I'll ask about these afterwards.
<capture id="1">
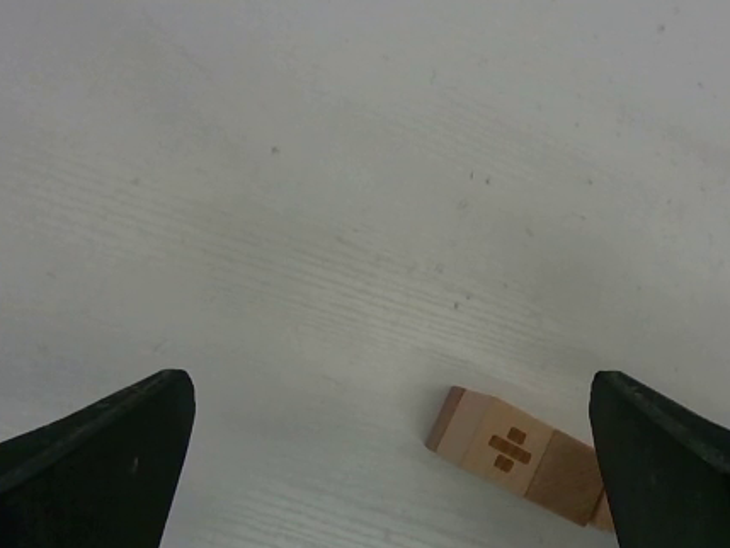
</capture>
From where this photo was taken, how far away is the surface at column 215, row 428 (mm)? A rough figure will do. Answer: 266
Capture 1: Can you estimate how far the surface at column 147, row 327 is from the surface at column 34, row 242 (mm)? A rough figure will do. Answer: 51
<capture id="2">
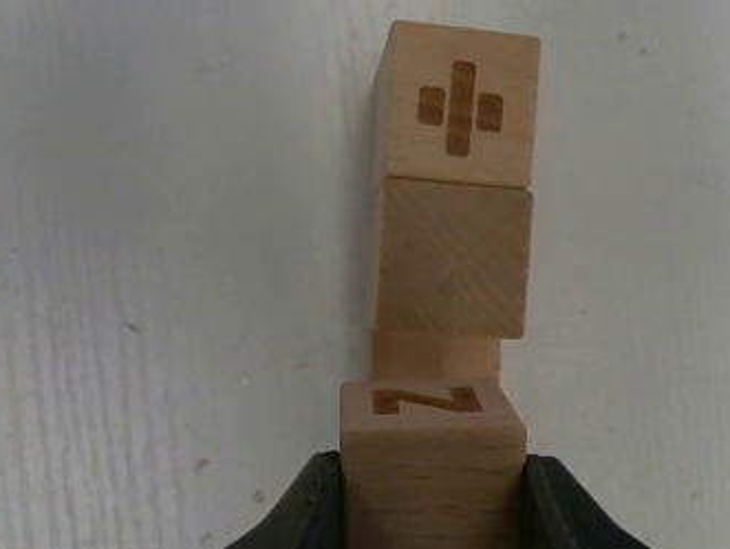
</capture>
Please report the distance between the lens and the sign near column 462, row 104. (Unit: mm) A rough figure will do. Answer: 171
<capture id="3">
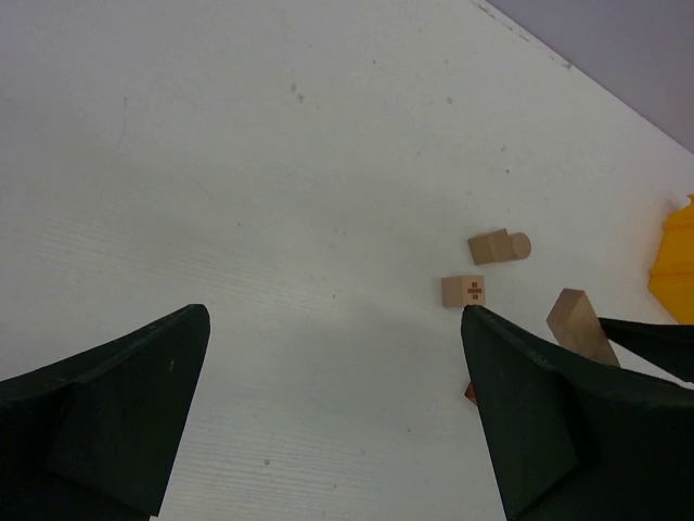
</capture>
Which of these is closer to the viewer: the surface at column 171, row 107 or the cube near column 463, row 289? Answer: surface at column 171, row 107
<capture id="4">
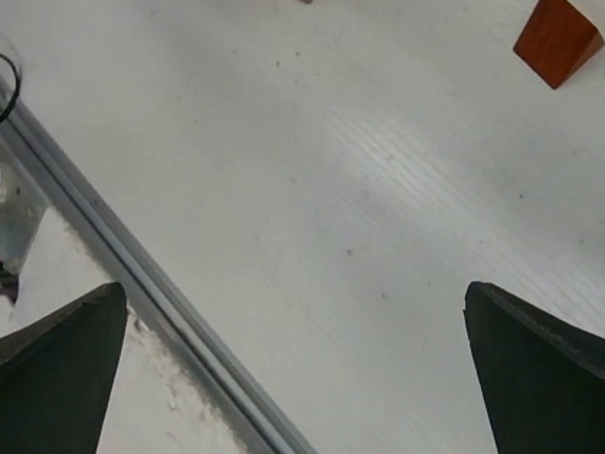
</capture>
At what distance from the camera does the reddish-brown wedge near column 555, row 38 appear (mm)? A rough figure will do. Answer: 241
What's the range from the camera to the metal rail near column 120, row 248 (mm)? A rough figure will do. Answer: 440
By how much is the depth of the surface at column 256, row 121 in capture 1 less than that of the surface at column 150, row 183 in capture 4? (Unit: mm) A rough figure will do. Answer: 134
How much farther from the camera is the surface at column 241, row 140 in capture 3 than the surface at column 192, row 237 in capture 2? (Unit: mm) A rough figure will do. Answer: 143
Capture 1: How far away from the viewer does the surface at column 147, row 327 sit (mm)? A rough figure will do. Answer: 265
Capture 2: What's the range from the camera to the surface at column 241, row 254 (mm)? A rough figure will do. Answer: 208
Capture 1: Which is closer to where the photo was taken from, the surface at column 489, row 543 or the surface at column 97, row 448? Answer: surface at column 97, row 448
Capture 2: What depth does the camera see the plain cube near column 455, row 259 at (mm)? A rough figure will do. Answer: 171
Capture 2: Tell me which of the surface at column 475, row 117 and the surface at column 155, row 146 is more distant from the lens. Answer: surface at column 155, row 146
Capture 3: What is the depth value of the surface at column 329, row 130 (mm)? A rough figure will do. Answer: 391
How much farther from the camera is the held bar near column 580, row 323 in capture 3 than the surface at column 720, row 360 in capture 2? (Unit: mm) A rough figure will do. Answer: 85
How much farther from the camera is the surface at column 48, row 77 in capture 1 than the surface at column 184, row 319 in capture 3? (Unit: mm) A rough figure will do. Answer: 143
